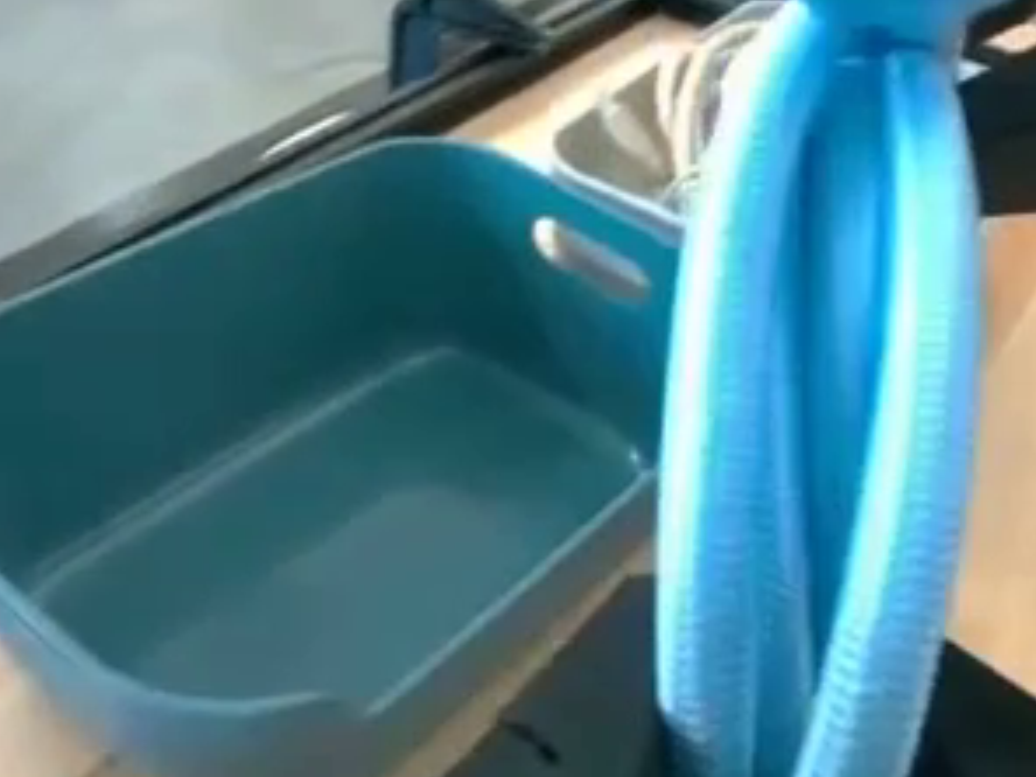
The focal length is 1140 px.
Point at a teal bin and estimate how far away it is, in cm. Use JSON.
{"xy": [264, 463], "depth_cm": 35.9}
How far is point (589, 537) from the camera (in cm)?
29.5
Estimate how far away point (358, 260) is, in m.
0.374
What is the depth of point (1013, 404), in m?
0.445
